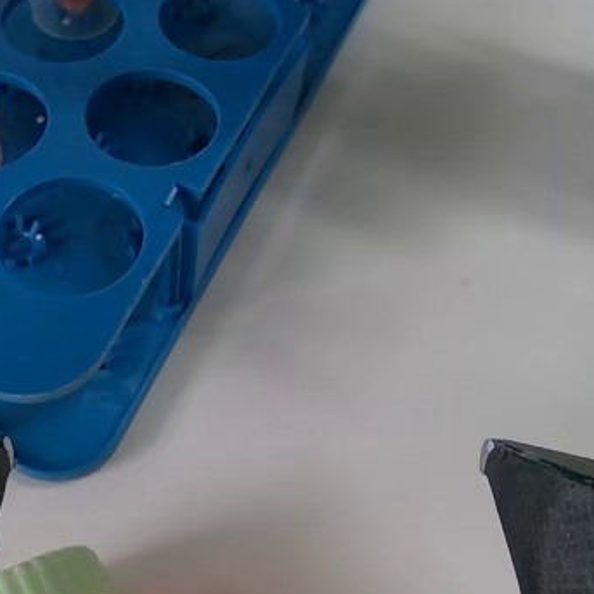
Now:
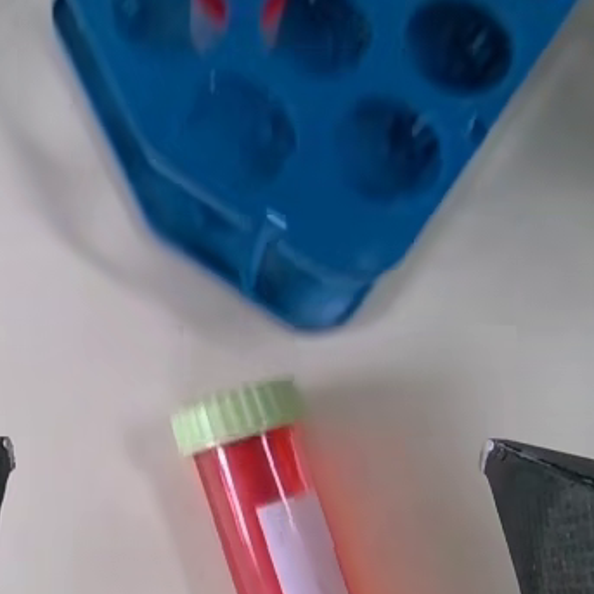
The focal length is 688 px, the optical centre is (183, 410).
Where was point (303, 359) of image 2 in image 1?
[107, 512]
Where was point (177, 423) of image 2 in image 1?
out of view
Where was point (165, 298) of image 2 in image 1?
out of view
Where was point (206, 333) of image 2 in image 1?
out of view
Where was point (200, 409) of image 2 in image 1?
out of view
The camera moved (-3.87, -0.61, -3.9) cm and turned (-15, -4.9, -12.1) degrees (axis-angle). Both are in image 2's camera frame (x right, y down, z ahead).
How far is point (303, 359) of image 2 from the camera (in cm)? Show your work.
Match in image 1: (107, 512)
Lens distortion: small
Without the rotation = (107, 512) rotated by (15, 4.9, 12.1) degrees = (166, 320)
Parallax in x = 166 − 303 = -137 px
Pixels from centre = 166 − 183 = -17 px
Depth = (focal length × move right − pixels from centre × move ahead) ÷ parallax = (688 × (-3.87) − (-17) × (-3.9)) ÷ (-137) = (-2662.56 − 66.3) ÷ (-137) = -2728.86 ÷ (-137) = 19.9 cm
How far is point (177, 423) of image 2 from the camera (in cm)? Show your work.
Match in image 1: out of view, so can't triangulate
Depth ≈ 18.2 cm
